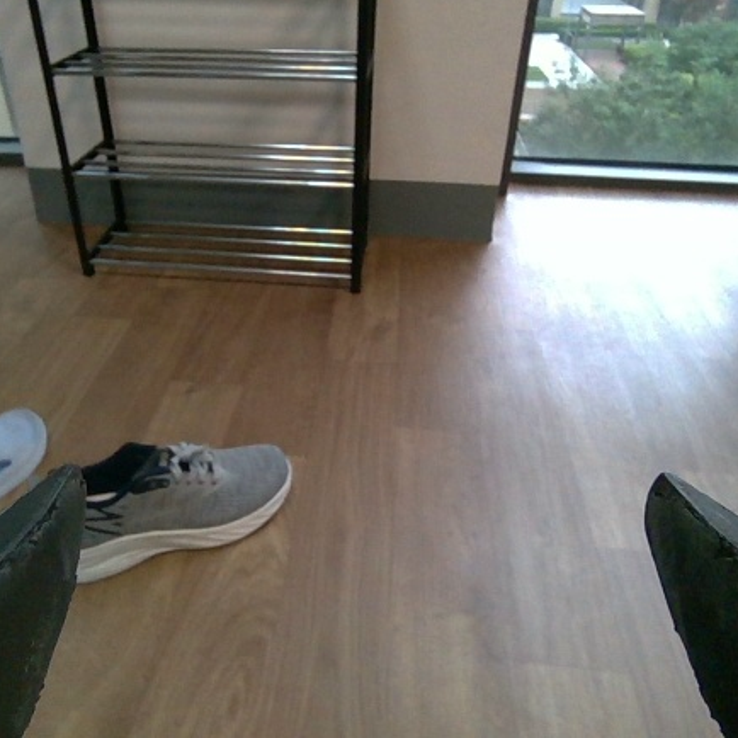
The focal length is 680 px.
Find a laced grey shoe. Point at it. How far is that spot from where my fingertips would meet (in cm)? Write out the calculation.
Where the fingertips would meet: pixel (364, 490), depth ≈ 10.0 cm
Laced grey shoe: pixel (184, 495), depth ≈ 70.9 cm
Forward = object depth − fingertip depth = 70.9 − 10.0 = 60.9 cm
Right of the fingertips ≈ -14.1 cm
Down from the fingertips ≈ 14.3 cm
Total distance = √(forward² + right² + down²) = √(60.9² + (-14.1)² + 14.3²) = 64.1 cm
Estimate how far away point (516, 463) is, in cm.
82.2
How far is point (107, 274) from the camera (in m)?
1.262
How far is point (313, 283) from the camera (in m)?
1.226
